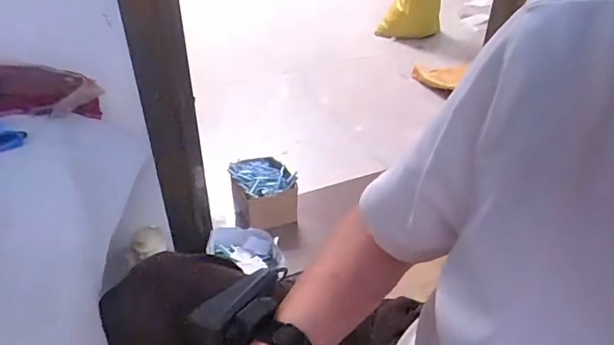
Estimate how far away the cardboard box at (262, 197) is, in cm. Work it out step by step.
Endpoints: (265, 156), (265, 229)
Actual size ≈ 19.8 cm
Apparent size = 229 − 156 = 73 px
Focal length ≈ 460 px
Depth = focal length × actual size / apparent size = 460 × 19.8 / 73 = 124.8 cm
